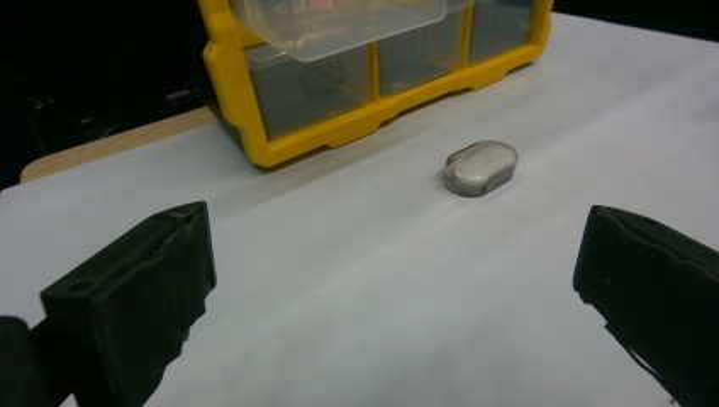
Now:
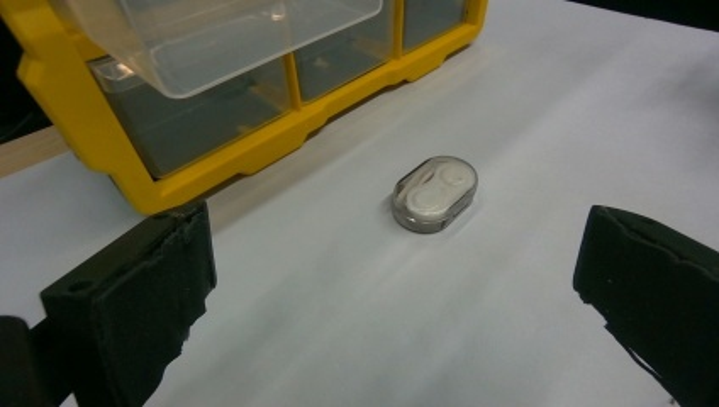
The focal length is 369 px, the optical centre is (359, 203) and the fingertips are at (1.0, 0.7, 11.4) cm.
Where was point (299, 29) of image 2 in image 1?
[383, 27]
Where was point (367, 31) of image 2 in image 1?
[439, 48]
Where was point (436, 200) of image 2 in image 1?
[479, 170]
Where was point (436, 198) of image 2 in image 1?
[480, 169]
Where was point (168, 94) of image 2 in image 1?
[299, 58]
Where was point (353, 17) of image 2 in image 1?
[422, 21]
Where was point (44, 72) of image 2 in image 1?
[219, 51]
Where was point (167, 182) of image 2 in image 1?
[274, 142]
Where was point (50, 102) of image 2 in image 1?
[218, 71]
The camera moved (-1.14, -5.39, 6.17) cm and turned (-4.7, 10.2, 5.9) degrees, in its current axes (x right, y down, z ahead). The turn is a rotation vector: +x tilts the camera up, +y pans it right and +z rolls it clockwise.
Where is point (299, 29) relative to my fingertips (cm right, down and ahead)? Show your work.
Match in image 1: (383, 27)
Lens distortion: small
With the camera's turn undone = (383, 27) rotated by (4.7, -10.2, -5.9) degrees = (296, -12)
Parallax in y = -12 - 29 = -41 px
Pixels from centre = -12 - 203 = -215 px
Depth = (focal length * move down - pixels from centre * move ahead) / parallax = (369 * (-5.39) - (-215) * 6.17) / (-41) = (-1988.91 - (-1326.55)) / (-41) = -662.36 / (-41) = 16.2 cm
Right of the camera = (x - centre x) * depth / focal length = (299 - 359) * 16.2 / 369 = -2.6 cm
Down from the camera = (y - centre y) * depth / focal length = (29 - 203) * 16.2 / 369 = -7.6 cm
Offset = (right, down, depth) - fingertips = (-2.6, -7.6, 16.2) - (1.0, 0.7, 11.4) = (-3.6, -8.3, 4.8) cm
Is that point where the fingertips would close? no
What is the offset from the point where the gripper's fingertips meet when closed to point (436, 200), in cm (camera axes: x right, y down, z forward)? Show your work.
Match in image 1: (479, 170)
Lens distortion: small
With the camera's turn undone = (479, 170) rotated by (4.7, -10.2, -5.9) degrees = (405, 133)
Parallax in y = 133 - 200 = -67 px
Pixels from centre = 133 - 203 = -70 px
Depth = (focal length * move down - pixels from centre * move ahead) / parallax = (369 * (-5.39) - (-70) * 6.17) / (-67) = (-1988.91 - (-431.9)) / (-67) = -1557.01 / (-67) = 23.2 cm
Right of the camera = (x - centre x) * depth / focal length = (436 - 359) * 23.2 / 369 = 4.8 cm
Down from the camera = (y - centre y) * depth / focal length = (200 - 203) * 23.2 / 369 = -0.2 cm
Offset = (right, down, depth) - fingertips = (4.8, -0.2, 23.2) - (1.0, 0.7, 11.4) = (3.8, -0.9, 11.8) cm
Is that point where the fingertips would close? no
